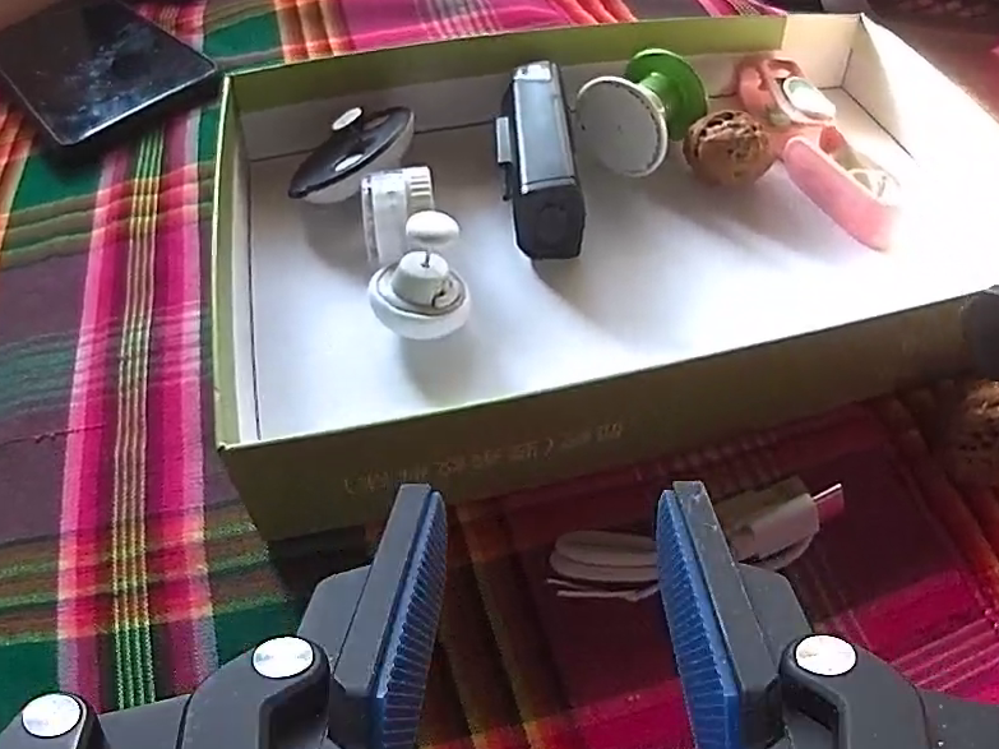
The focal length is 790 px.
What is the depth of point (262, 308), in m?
0.20
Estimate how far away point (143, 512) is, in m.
0.16
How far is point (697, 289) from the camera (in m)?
0.22
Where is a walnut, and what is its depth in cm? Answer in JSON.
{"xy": [727, 143], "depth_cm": 23.1}
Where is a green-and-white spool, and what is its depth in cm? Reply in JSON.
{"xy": [643, 101], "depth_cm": 22.9}
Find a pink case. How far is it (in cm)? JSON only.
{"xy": [831, 158], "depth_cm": 25.2}
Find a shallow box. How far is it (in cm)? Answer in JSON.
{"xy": [424, 462], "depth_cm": 15.1}
